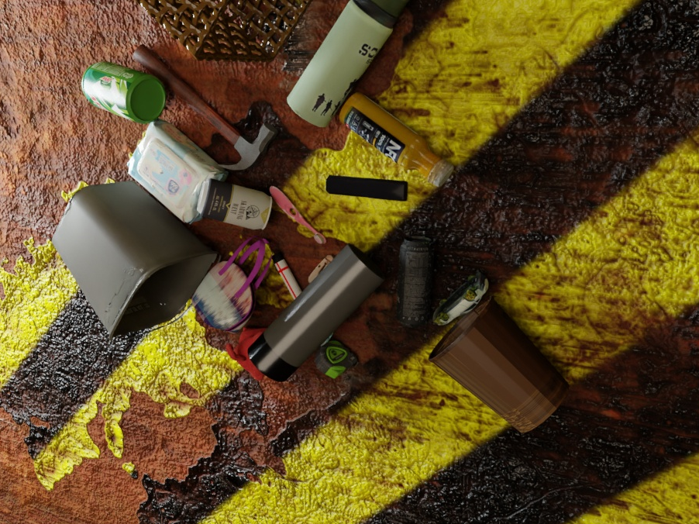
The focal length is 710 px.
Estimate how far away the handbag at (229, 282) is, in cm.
123.1
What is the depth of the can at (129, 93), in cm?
123.0
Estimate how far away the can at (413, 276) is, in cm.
110.1
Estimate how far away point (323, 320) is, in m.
1.100
